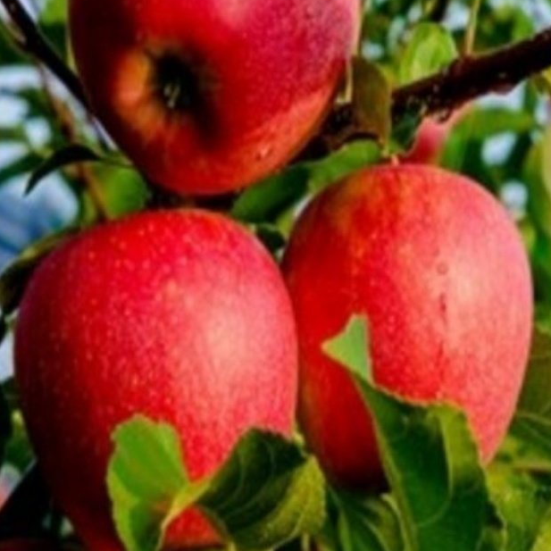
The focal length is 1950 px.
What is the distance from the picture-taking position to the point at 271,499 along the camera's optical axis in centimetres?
62

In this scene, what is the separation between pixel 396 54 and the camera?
4.52 ft

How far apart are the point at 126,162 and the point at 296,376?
5.6 inches

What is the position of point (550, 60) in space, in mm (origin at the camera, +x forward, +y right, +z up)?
(657, 93, 73)

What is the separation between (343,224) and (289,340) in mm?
53

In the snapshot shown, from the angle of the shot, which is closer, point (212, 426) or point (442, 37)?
point (212, 426)

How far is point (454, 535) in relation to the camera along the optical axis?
62 centimetres

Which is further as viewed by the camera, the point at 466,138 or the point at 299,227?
the point at 466,138

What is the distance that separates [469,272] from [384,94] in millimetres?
78

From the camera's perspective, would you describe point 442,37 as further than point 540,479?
No

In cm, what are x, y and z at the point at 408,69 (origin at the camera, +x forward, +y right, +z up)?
(77, 5, 8)

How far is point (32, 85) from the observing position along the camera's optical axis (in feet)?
5.04

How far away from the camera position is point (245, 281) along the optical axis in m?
0.68

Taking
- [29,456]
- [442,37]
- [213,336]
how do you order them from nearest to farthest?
[213,336] < [442,37] < [29,456]

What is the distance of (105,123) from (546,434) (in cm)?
25

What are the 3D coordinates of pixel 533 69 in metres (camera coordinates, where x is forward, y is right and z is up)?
(0.66, 0.09, 0.07)

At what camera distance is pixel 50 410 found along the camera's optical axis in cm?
67

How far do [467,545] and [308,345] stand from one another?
0.12 meters

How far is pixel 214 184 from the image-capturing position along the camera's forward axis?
2.34 ft

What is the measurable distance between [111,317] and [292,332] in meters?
0.07

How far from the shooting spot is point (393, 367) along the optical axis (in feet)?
2.30

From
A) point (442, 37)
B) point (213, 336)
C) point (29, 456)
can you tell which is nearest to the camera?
point (213, 336)

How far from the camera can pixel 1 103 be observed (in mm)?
5114
